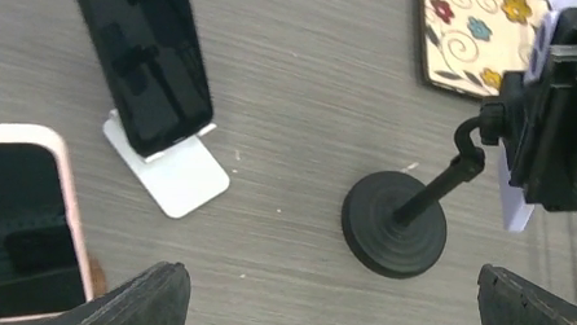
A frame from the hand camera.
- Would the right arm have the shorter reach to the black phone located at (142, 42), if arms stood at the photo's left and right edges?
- No.
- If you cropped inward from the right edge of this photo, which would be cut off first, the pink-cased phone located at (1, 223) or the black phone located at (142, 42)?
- The black phone.
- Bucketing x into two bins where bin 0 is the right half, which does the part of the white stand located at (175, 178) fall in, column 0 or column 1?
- Column 1.
